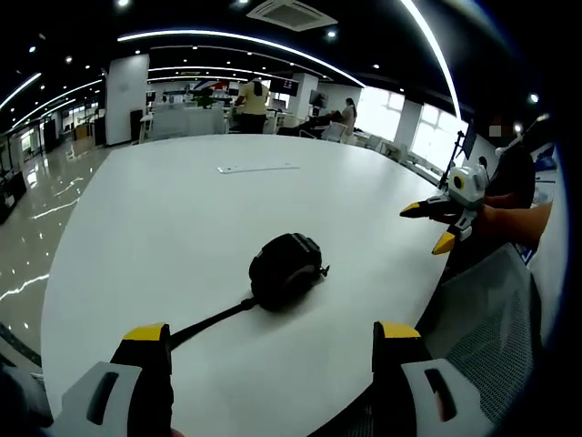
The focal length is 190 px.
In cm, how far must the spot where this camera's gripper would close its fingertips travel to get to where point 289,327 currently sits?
11.0

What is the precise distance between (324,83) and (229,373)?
321.74 inches

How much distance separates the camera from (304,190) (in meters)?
0.520

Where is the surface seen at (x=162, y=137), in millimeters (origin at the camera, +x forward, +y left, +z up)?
(857, 684, 547)

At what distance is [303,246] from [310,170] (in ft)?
1.766

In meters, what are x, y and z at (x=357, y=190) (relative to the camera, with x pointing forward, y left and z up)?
(0.620, -0.265, 0.143)

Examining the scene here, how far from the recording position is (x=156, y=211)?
0.331m

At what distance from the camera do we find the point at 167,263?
9.64 inches

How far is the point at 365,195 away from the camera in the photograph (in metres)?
0.599

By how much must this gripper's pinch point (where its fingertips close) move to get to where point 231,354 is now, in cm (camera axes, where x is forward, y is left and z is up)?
(5.5, 5.7, -7.1)

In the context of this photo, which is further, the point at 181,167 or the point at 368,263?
the point at 181,167

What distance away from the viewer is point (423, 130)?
375.6 cm

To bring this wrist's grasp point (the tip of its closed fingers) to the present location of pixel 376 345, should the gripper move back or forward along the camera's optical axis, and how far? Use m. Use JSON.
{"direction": "back", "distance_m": 0.039}

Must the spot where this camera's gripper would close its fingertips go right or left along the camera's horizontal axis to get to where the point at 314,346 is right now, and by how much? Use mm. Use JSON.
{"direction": "right", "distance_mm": 35}

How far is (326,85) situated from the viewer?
5.561 m

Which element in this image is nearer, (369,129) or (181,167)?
(181,167)

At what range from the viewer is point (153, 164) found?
20.33 inches

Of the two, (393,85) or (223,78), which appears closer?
(393,85)

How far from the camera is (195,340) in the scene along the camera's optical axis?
172 mm

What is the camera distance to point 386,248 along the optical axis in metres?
0.379

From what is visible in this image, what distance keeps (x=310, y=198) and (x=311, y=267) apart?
300 mm

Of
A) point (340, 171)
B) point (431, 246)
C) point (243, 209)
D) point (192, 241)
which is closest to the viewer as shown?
point (192, 241)

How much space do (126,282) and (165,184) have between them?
30.8 centimetres

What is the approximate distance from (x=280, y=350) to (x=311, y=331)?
4.6 centimetres

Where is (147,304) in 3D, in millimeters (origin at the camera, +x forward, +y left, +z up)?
(187, 167, -90)

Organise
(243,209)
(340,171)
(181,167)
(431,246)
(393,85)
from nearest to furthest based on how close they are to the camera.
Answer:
(243,209), (431,246), (181,167), (340,171), (393,85)

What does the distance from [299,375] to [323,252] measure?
21.0 centimetres
